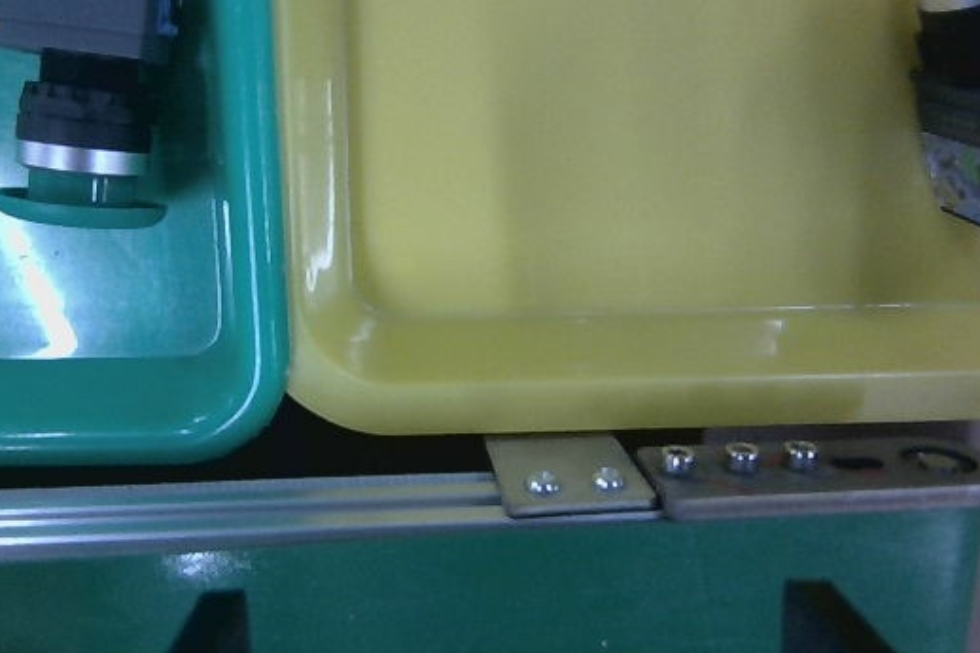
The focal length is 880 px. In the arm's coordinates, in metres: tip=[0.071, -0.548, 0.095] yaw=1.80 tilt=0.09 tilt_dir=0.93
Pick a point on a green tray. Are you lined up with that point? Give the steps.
Green tray: pixel (0, 339)
Where the gripper would land: (490, 526)
Gap right in the image: about -0.125 m
Gap up in the image: about 0.033 m
Image right, in the arm's axes = (cos(yaw), sin(yaw)) = (cos(1.80), sin(1.80)) = (-0.227, 0.974)
Image up, in the arm's axes = (-sin(yaw), cos(yaw)) = (-0.974, -0.227)
Move = gap right * image right + gap up * image up = -0.125 * (-0.227, 0.974) + 0.033 * (-0.974, -0.227) = (-0.004, -0.129) m
New position = tip + move = (0.071, -0.548) + (-0.004, -0.129) = (0.067, -0.677) m
Distance to move = sqrt((-0.004)^2 + (-0.129)^2) = 0.129 m
Lined up (within 0.02 m)? 0.129 >= 0.02, so no
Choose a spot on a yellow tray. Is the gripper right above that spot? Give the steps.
Yellow tray: pixel (606, 184)
Where the gripper would land: (490, 526)
Gap right in the image: about 0.039 m
Gap up in the image: about 0.069 m
Image right, in the arm's axes = (cos(yaw), sin(yaw)) = (cos(1.80), sin(1.80)) = (-0.227, 0.974)
Image up, in the arm's axes = (-sin(yaw), cos(yaw)) = (-0.974, -0.227)
Move = gap right * image right + gap up * image up = 0.039 * (-0.227, 0.974) + 0.069 * (-0.974, -0.227) = (-0.076, 0.022) m
New position = tip + move = (0.071, -0.548) + (-0.076, 0.022) = (-0.005, -0.526) m
Distance to move = sqrt((-0.076)^2 + 0.022^2) = 0.079 m
Lined up (within 0.02 m)? 0.079 >= 0.02, so no
